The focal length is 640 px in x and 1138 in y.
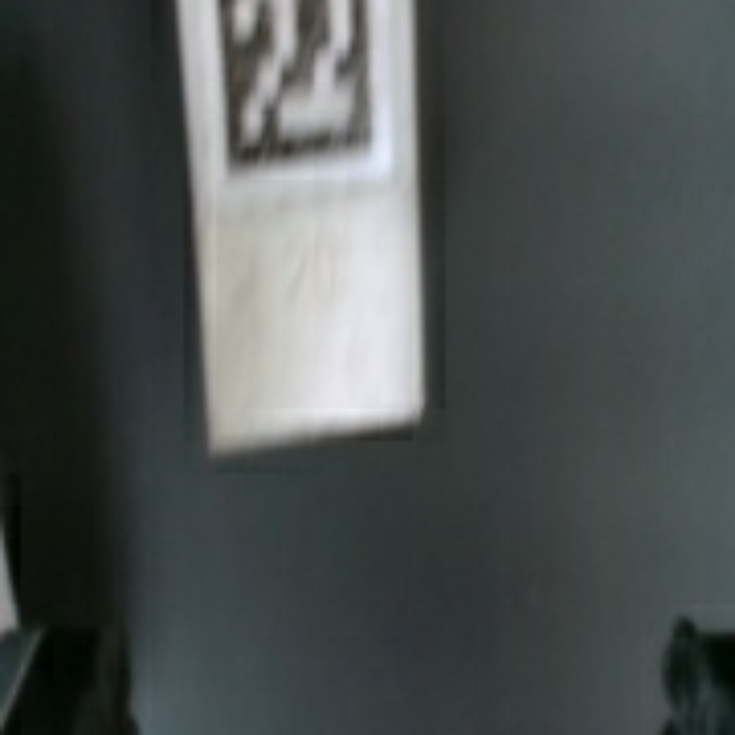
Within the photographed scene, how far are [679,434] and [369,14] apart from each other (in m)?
0.083

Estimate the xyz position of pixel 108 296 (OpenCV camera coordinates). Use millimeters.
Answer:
(-47, -7, 117)

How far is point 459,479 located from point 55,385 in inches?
3.02

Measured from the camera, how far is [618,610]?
0.133 metres

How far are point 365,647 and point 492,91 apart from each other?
65 mm

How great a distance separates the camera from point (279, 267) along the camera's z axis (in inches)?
3.47

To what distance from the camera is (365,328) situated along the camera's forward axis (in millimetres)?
89

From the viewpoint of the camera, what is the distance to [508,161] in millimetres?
119

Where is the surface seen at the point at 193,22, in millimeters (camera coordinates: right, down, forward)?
(-23, -25, 83)

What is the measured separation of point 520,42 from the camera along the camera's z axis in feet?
0.381

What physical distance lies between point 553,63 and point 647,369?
38 mm

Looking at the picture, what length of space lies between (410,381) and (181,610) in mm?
61

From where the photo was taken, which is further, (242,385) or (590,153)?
(590,153)

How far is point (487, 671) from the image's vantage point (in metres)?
0.132

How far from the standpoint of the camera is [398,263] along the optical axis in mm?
89

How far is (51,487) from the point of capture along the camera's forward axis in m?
0.120

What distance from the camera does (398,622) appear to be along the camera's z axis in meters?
0.130

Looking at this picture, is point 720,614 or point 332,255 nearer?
point 332,255

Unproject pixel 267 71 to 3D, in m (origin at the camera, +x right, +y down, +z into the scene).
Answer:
(-0.013, -0.022, 0.085)

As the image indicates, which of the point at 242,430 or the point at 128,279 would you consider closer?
the point at 242,430

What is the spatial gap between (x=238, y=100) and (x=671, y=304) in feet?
0.284
